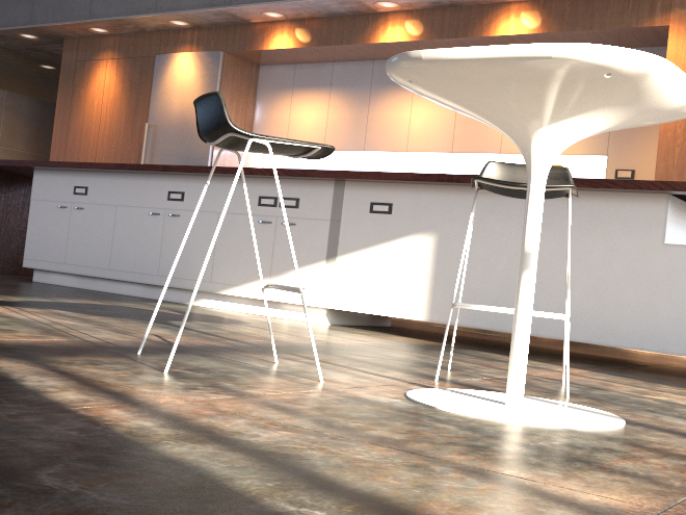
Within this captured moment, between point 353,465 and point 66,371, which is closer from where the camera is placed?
point 353,465

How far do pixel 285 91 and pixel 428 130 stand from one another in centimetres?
182

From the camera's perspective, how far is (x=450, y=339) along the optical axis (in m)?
5.67

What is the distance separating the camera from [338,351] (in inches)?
156

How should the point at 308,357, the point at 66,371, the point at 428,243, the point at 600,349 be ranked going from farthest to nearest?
1. the point at 600,349
2. the point at 428,243
3. the point at 308,357
4. the point at 66,371

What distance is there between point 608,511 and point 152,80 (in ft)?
29.9

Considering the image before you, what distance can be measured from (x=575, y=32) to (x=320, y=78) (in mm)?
2917

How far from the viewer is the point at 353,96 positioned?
9.06 metres

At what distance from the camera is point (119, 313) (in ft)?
15.8

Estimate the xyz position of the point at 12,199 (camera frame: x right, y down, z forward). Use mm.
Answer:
(-3066, -542, 8636)

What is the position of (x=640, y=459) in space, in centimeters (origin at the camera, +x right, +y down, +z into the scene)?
(65, 44, 199)

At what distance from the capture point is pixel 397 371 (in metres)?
3.33

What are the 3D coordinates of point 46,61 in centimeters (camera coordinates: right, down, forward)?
(-390, -257, 1217)

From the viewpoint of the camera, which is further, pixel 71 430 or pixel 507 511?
pixel 71 430

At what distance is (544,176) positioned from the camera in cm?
263

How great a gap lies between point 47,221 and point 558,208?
169 inches

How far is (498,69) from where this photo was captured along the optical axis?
2.35m

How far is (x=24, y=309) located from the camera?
14.5 feet

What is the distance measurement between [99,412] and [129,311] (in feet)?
10.7

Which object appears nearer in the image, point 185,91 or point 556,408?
point 556,408

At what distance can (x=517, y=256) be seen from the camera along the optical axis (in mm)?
5065

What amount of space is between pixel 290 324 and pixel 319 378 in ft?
9.00

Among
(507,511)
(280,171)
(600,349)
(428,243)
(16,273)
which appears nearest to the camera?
(507,511)
